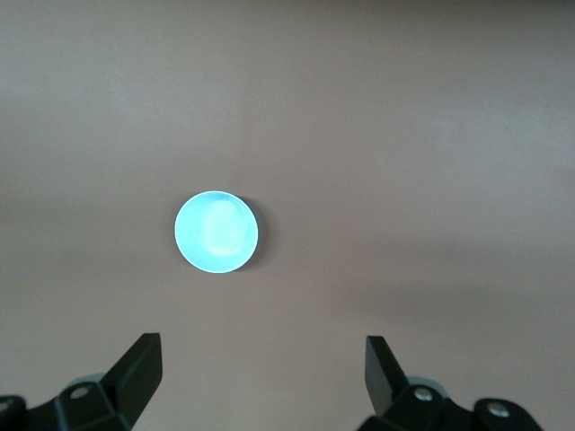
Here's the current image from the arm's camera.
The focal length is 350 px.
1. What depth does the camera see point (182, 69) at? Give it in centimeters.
Roughly 50.2 cm.
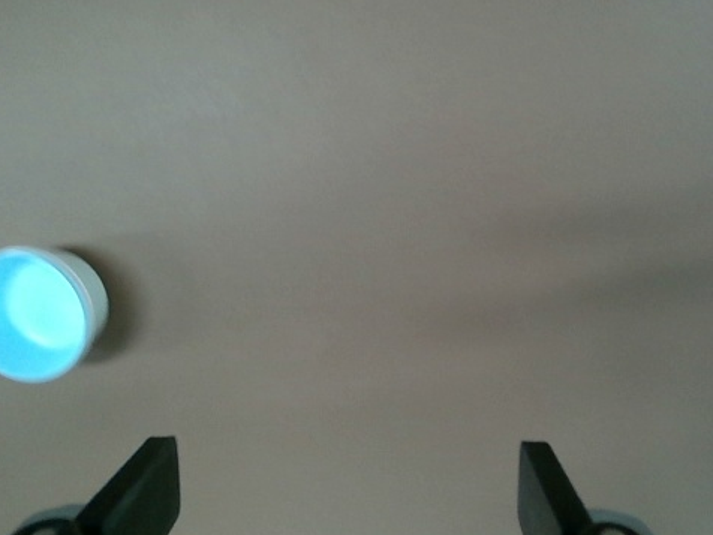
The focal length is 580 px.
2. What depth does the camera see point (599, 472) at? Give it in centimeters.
Roughly 55.7 cm.
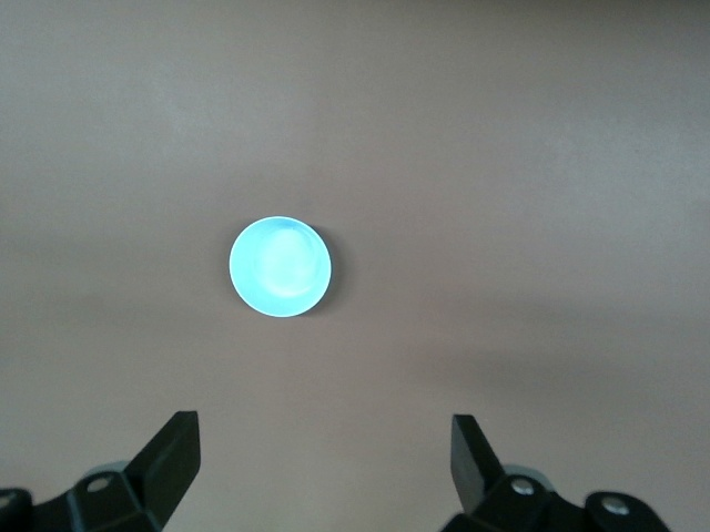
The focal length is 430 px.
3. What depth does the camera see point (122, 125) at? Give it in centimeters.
Roughly 52.3 cm.
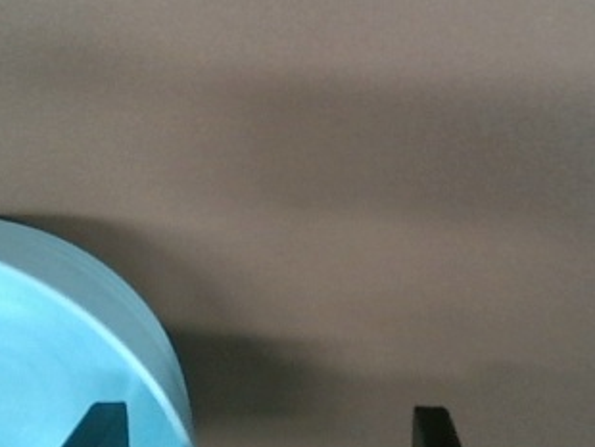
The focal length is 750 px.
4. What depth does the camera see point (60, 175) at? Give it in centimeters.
Roughly 17.4 cm.
